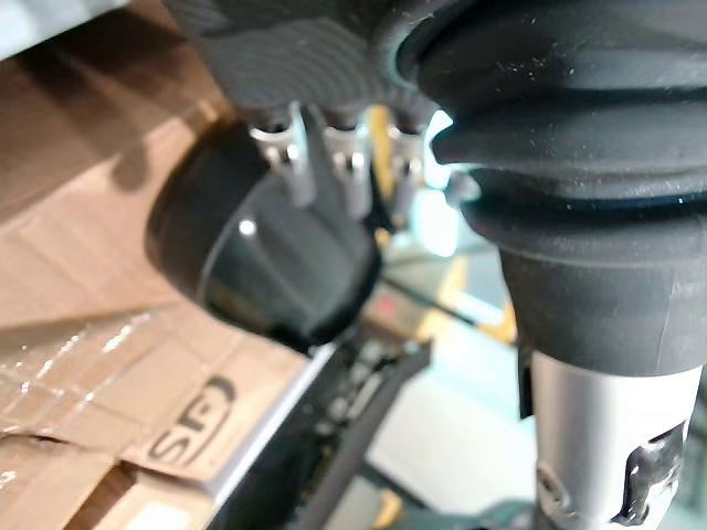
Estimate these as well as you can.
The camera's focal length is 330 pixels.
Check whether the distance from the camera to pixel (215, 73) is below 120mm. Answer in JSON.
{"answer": true}
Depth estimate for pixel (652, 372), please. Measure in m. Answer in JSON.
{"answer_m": 0.067}
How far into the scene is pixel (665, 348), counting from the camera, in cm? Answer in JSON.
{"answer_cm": 6.5}
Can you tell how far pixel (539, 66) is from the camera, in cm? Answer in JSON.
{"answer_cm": 4.6}
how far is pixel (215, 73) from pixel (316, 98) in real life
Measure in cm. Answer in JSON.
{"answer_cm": 2.2}
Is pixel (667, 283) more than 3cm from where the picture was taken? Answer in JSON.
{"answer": true}
